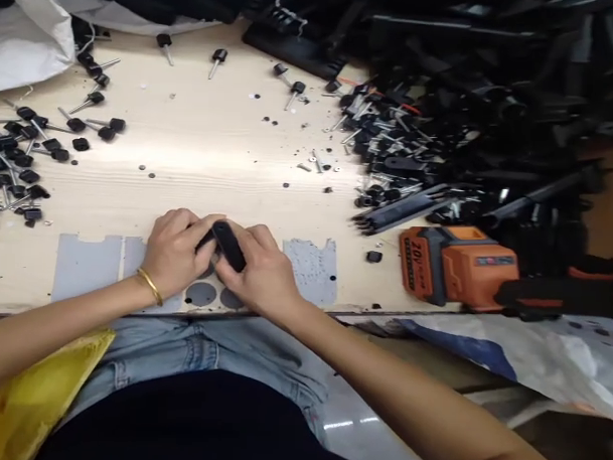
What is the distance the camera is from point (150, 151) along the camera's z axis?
0.314m

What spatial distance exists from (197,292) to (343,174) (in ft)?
0.840

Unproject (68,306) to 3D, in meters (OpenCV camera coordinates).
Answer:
(-0.208, 0.093, 0.243)

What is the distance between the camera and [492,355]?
2.405ft

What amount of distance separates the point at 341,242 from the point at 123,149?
29.6cm

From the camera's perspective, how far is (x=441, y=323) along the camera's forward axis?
781mm

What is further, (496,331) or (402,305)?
(496,331)

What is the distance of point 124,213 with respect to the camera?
1.009 ft

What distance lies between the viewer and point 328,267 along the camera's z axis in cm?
40.9

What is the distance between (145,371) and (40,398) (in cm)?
10.9

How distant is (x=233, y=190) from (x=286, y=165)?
77 millimetres

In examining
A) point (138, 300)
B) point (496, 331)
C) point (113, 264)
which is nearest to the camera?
point (138, 300)

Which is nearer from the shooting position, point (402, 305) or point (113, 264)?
point (113, 264)

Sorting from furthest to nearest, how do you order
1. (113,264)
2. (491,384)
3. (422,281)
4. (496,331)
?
(491,384), (496,331), (422,281), (113,264)

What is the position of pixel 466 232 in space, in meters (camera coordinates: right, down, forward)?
(0.164, 0.000, 0.422)

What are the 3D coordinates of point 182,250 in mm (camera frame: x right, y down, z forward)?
(-115, 27, 283)

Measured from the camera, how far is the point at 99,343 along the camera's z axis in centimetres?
29.2

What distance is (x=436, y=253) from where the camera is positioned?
413mm

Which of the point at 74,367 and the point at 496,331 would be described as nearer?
the point at 74,367

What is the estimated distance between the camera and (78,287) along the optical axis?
293mm

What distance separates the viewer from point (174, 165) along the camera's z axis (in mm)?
327

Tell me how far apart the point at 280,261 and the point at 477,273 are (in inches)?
7.85

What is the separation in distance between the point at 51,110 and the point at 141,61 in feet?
0.421
